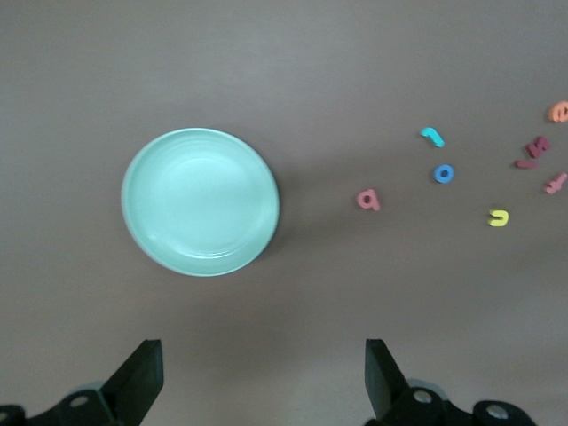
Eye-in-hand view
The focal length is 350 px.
Input: When you look at this photo, can you tell me which of the two, the point at (227, 307) or the point at (139, 86), is positioned farther away from the camera that took it?
Output: point at (227, 307)
Input: When you look at this photo, can you tell me which of the two, the point at (145, 407) or the green plate at pixel (201, 202), is positioned farther away from the camera that took it?
Output: green plate at pixel (201, 202)
Input: When you look at this photo, can you tell me which of the two, the point at (86, 51) or the point at (521, 221), is positioned farther away from the camera that took it?
Output: point at (521, 221)
Input: How much distance lies between the green plate at pixel (201, 202) and the point at (227, 307), point to point (mm)? Just the number.
Output: 165
Input: Has the point at (280, 55) got more than 900 millimetres of space between it and the camera? True or false?
Output: False.
Input: Along the viewing direction, how far away is the point at (210, 175) (mm)? Just the number.
Output: 454
Input: Between the point at (145, 407) and the point at (139, 86), how far is it (mm)? Just the number.
Output: 398
Input: The point at (280, 55) and the point at (210, 175): distance (mm)? Just the number.
Output: 174
